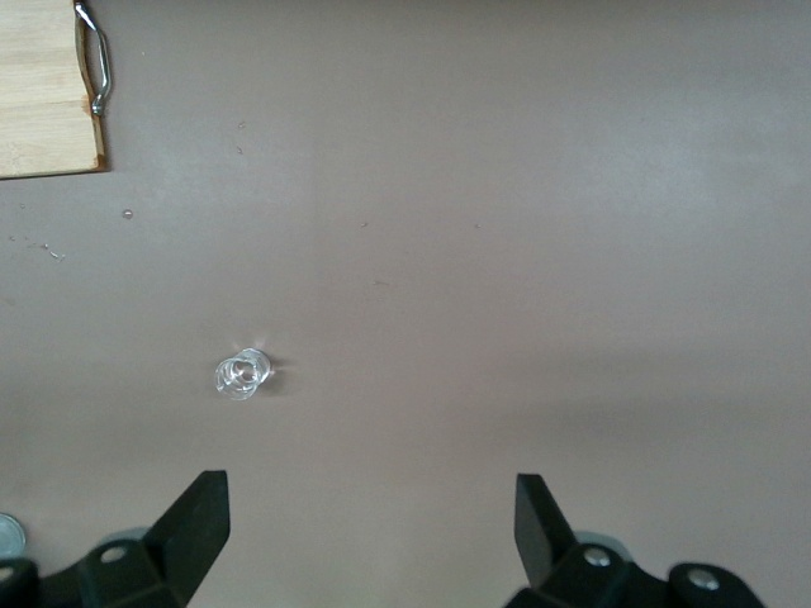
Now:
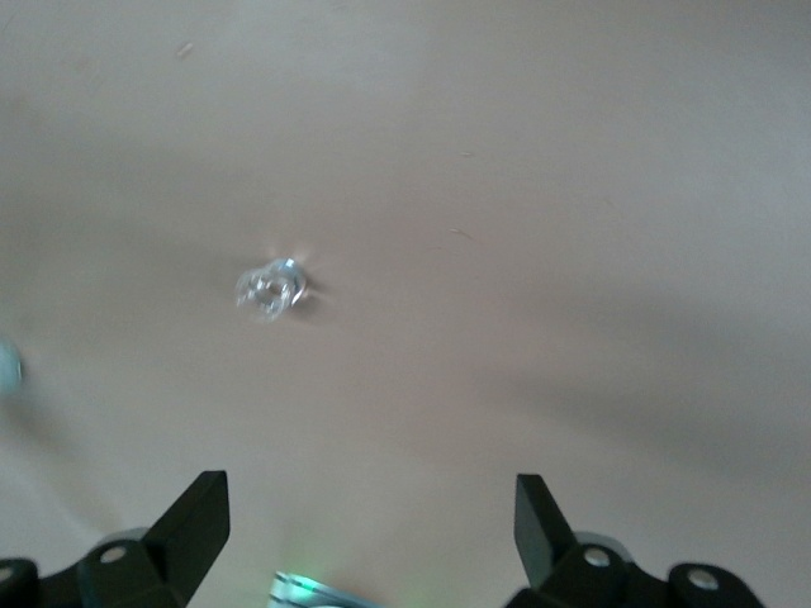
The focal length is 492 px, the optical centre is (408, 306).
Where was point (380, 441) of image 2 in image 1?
[371, 477]
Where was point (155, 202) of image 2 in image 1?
[126, 337]
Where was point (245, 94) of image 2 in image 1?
[183, 231]
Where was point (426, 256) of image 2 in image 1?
[358, 308]
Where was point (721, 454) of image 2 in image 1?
[632, 384]
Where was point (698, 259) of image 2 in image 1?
[552, 245]
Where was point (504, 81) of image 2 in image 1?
[373, 167]
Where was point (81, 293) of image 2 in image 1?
[74, 439]
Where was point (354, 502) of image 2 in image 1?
[366, 544]
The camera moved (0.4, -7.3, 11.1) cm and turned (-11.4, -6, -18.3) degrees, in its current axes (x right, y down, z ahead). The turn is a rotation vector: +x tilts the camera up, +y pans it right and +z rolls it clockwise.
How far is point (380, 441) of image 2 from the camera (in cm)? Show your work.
Same point in image 1: (371, 477)
Lens distortion: small
Without the rotation = (371, 477) rotated by (11.4, 6, 18.3) degrees = (388, 363)
Disparity in y = 363 - 441 = -78 px
Pixels from centre = 363 - 306 = 57 px
Depth = (focal length * move down - pixels from centre * move ahead) / disparity = (492 * (-7.3) - 57 * 11.1) / (-78) = (-3591.6 - 632.7) / (-78) = -4224.3 / (-78) = 54.2 cm
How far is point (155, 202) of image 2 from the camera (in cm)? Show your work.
Same point in image 1: (126, 337)
Lens distortion: small
Without the rotation = (126, 337) rotated by (11.4, 6, 18.3) degrees = (204, 161)
Disparity in x = 204 - 155 = 49 px
Pixels from centre = 204 - 408 = -204 px
Depth = (focal length * move right - pixels from centre * move ahead) / disparity = (492 * 0.4 - (-204) * 11.1) / 49 = (196.8 - (-2264.4)) / 49 = 2461.2 / 49 = 50.2 cm
